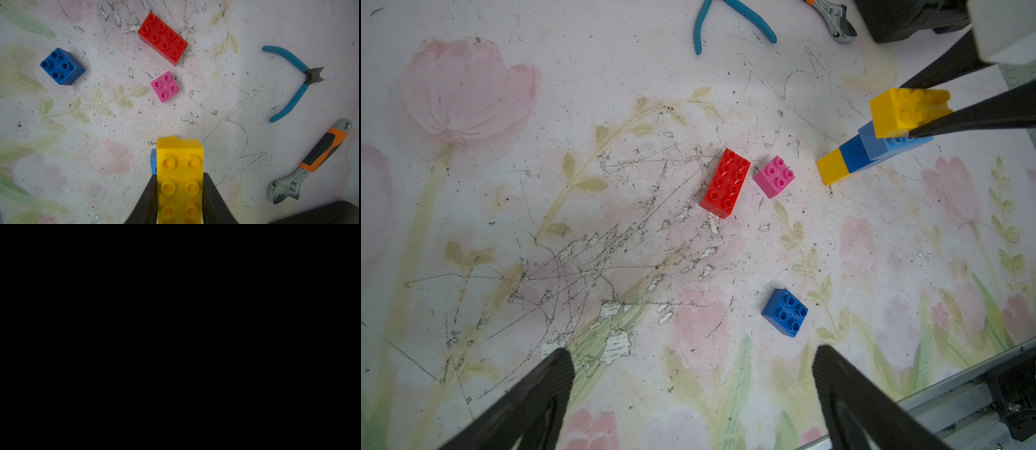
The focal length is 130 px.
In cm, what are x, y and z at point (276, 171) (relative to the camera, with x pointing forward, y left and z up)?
(23.8, -18.7, -11.1)

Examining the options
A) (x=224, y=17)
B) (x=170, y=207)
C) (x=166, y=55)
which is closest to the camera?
(x=170, y=207)

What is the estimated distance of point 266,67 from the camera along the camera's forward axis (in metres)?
0.21

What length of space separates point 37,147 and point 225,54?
0.32 metres

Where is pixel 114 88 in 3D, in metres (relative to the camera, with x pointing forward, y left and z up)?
(0.189, 0.095, 0.029)

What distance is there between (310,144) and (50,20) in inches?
18.37

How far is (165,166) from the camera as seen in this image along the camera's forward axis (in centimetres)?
8.4

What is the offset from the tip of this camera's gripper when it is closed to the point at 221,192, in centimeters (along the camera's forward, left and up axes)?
(13.4, -8.0, -9.1)

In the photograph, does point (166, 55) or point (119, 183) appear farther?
point (119, 183)

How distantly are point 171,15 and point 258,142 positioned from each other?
245 millimetres

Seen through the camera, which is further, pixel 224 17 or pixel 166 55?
pixel 224 17

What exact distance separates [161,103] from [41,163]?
7.78 inches

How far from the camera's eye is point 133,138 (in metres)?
0.20

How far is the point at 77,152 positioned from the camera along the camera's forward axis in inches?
7.60

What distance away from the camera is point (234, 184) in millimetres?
231

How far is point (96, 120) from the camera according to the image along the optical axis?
19.1 cm

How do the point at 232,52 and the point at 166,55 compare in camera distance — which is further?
the point at 232,52

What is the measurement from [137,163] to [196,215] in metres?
0.15

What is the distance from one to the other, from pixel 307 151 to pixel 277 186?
9.0 centimetres

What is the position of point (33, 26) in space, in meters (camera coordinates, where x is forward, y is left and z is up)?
(0.168, 0.194, 0.105)

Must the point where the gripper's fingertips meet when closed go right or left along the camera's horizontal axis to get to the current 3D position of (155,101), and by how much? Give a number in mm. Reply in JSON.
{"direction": "left", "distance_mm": 35}

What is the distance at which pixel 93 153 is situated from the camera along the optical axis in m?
0.20

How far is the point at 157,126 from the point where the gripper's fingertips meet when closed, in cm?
11.5

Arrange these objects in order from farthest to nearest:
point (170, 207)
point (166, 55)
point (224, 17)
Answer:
point (224, 17)
point (166, 55)
point (170, 207)

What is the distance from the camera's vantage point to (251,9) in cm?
19.9

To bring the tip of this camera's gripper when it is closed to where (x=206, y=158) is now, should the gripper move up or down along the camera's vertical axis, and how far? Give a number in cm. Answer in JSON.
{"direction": "down", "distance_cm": 2.9}

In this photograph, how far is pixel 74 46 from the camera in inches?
6.96
